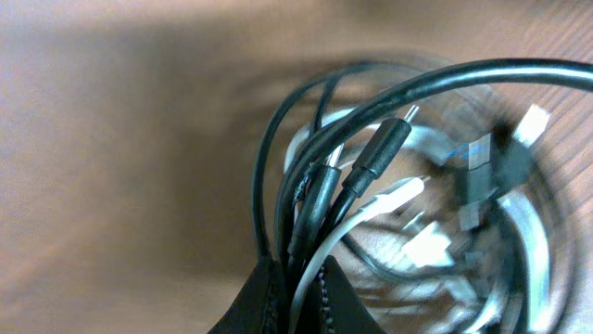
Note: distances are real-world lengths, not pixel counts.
Straight-line distance, pixel (92,312) to pixel (410,298): 0.169 m.
The image puts pixel (331,271) at a depth of 0.076 m.
The 3D distance between pixel (35,107) and pixel (44,185) comes to 0.048 m.
The range from the camera to pixel (35,107) is 0.179 m.
Pixel (410,298) appears at a camera distance of 0.151 m.
In camera coordinates, pixel (66,162) has a depth of 0.173 m.
